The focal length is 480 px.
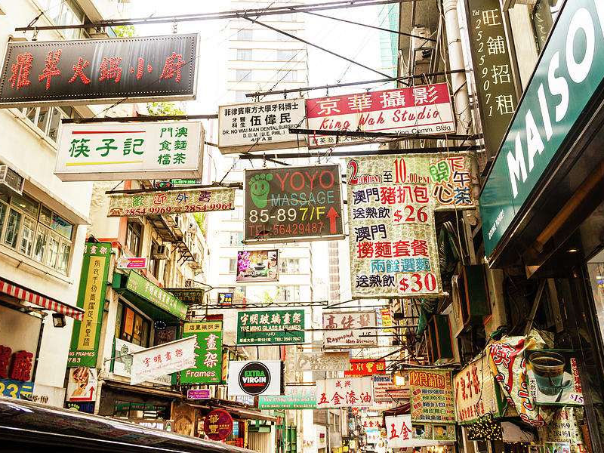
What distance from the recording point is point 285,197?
949cm

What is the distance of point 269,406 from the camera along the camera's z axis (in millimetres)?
23651

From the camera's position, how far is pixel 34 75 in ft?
28.5

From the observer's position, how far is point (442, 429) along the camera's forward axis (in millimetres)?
15885

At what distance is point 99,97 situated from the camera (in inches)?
336

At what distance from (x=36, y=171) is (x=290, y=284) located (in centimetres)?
4148

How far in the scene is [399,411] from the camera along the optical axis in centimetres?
2024

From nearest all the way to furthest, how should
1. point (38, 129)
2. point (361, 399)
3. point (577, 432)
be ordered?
point (577, 432) < point (38, 129) < point (361, 399)

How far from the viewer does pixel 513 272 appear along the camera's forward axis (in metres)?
8.71

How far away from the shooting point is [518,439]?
25.6 feet

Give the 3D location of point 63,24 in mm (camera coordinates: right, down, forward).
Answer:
(-7165, -6076, 14499)

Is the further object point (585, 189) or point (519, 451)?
point (519, 451)

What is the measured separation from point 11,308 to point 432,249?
379 inches

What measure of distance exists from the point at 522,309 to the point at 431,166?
308 cm

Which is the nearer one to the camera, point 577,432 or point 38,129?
point 577,432

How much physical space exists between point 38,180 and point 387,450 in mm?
50648

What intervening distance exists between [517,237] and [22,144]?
11615 millimetres

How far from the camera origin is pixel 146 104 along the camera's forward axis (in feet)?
70.3

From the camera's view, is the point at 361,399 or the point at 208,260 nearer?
the point at 361,399

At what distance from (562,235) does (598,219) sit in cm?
53

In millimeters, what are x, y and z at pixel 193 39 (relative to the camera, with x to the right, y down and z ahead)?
(-1980, -3416, 8794)

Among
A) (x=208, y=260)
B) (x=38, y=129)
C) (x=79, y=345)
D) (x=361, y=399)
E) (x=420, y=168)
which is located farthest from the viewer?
(x=208, y=260)

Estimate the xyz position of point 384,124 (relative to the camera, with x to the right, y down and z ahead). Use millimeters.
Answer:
(1634, -2022, 9482)
